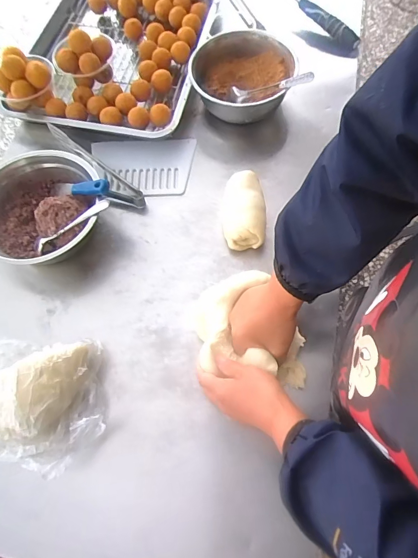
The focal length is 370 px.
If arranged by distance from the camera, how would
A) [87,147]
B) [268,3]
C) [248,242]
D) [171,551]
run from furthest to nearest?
[268,3]
[87,147]
[248,242]
[171,551]

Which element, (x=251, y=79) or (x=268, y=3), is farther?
(x=268, y=3)

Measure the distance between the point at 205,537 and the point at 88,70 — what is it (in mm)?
735

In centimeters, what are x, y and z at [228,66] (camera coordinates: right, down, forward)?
(3.6, -39.2, 68.1)

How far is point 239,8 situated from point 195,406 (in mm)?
720

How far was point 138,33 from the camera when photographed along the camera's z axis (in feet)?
2.45

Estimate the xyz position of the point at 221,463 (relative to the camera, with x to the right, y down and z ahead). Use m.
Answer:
(0.015, 0.226, 0.451)

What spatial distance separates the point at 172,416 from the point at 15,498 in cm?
20.5

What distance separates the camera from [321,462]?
0.30 m

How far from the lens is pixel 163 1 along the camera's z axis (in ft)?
2.43

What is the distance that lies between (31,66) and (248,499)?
73.7 centimetres

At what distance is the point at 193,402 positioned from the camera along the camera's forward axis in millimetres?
479

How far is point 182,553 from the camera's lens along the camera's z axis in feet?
1.37

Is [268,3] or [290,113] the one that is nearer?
[290,113]

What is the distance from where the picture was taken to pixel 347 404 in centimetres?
29.2

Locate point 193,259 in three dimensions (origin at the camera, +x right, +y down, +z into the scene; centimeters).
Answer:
(-2.4, -3.0, 56.2)

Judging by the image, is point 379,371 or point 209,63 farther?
point 209,63

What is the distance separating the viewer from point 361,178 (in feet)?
0.99

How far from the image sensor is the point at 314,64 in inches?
28.81

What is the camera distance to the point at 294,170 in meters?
0.64

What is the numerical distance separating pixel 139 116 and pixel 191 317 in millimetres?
367

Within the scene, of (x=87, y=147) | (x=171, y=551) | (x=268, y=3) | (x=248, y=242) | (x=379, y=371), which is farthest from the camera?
(x=268, y=3)

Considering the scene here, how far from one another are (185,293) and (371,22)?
222.3 cm
